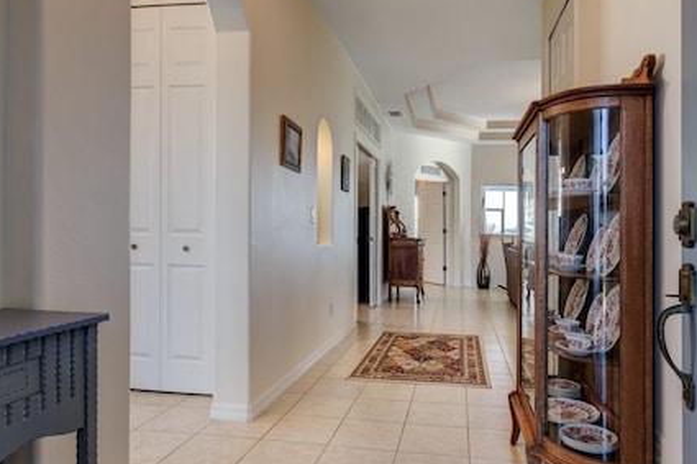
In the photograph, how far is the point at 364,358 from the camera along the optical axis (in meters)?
4.12

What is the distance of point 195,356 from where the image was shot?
3.23 meters

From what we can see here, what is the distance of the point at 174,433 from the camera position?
104 inches

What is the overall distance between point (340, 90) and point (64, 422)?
4.00 meters

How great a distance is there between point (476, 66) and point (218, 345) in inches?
165

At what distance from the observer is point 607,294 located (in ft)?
5.37

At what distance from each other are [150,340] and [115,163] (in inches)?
74.8

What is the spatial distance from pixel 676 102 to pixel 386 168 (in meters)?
6.29

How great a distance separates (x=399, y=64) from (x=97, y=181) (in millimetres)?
4173

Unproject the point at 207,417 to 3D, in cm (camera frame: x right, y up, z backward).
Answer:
(-79, -106, -284)

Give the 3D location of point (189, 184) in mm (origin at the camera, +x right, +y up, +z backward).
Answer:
(-1007, 306, -3185)

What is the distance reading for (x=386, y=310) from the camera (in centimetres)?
668

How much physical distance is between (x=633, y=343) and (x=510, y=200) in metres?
8.23

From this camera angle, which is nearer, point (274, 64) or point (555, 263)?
point (555, 263)

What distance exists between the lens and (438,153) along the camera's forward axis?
9243 millimetres

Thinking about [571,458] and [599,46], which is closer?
[571,458]

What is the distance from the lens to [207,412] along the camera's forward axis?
292 cm

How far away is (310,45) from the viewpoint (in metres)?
3.80

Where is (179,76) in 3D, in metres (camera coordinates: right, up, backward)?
(-1.07, 1.00, -3.18)

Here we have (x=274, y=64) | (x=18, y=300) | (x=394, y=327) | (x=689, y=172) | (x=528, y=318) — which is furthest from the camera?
(x=394, y=327)

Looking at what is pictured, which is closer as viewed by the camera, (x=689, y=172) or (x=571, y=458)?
(x=689, y=172)

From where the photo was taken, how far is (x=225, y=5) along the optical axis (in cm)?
264

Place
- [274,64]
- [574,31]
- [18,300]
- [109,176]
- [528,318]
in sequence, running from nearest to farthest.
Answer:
1. [18,300]
2. [109,176]
3. [528,318]
4. [574,31]
5. [274,64]
